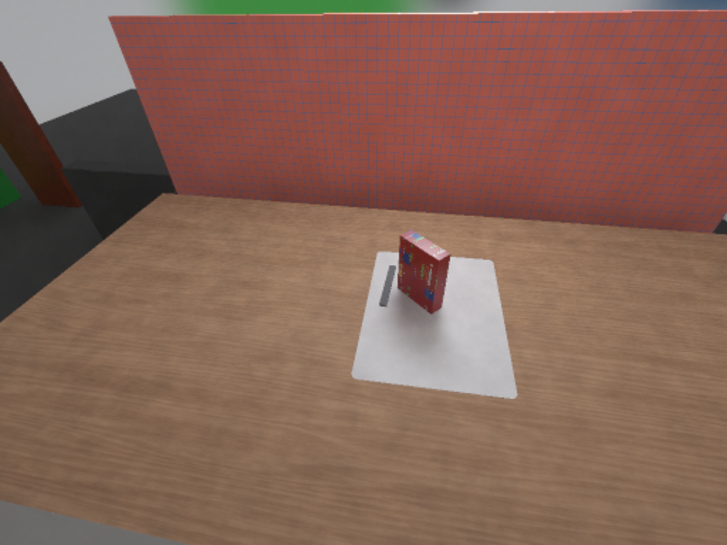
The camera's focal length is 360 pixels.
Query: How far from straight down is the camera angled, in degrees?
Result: 50
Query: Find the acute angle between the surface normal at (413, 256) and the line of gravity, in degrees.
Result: 90
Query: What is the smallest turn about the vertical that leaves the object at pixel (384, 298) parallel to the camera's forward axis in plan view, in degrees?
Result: 14
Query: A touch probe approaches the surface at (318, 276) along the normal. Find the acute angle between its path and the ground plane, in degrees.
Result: 90
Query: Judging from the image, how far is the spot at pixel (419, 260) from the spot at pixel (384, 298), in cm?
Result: 15
